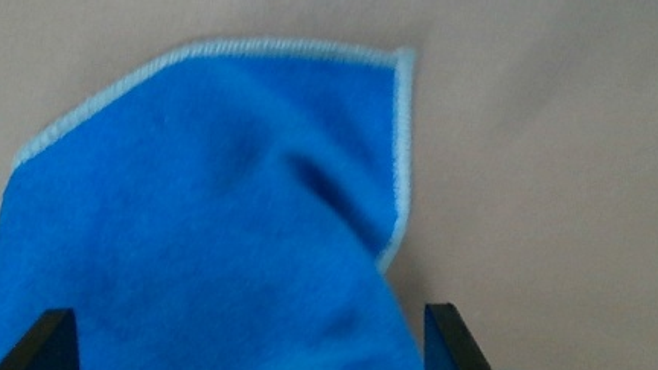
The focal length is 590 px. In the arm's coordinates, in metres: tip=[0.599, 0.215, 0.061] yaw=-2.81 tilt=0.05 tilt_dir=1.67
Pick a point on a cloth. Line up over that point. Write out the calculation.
Cloth: at (214, 210)
Spot straight below the gripper: (263, 240)
Offset right in the image ≈ -0.018 m
Offset up in the image ≈ 0.010 m
Image right, in the arm's axes = (cos(yaw), sin(yaw)) = (cos(-2.81), sin(-2.81)) = (-0.946, -0.326)
Image up, in the arm's axes = (-sin(yaw), cos(yaw)) = (0.326, -0.946)
Move = offset right * image right + offset up * image up = -0.018 * (-0.946, -0.326) + 0.010 * (0.326, -0.946) = (0.020, -0.004) m
New position = tip + move = (0.599, 0.215) + (0.020, -0.004) = (0.619, 0.211) m
Length of the move = sqrt(0.020^2 + (-0.004)^2) = 0.02040 m
Lined up to begin with (within 0.02 m)? 0.02040 >= 0.02, so no
